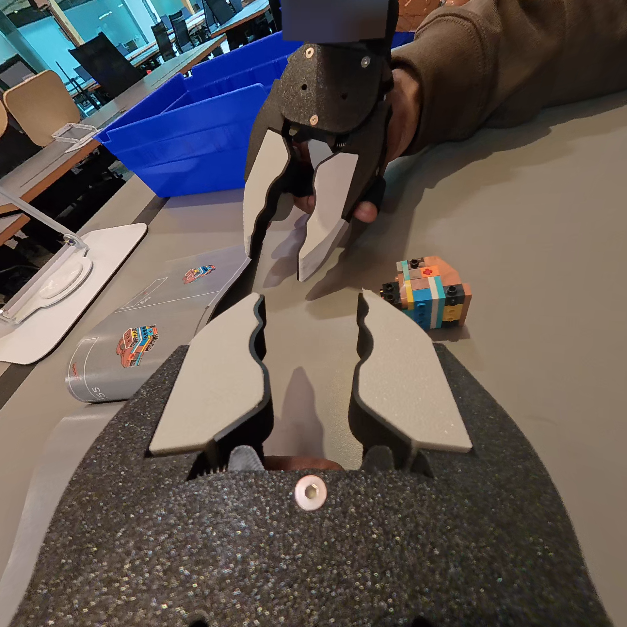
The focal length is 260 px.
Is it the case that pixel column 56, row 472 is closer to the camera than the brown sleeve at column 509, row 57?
Yep
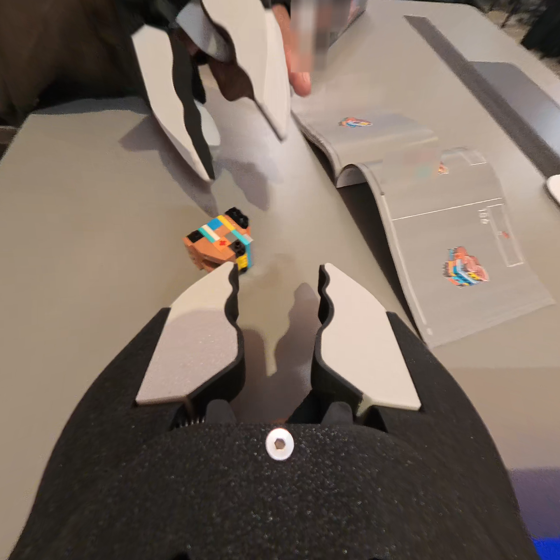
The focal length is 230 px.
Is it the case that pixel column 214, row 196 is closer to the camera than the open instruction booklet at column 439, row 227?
Nope
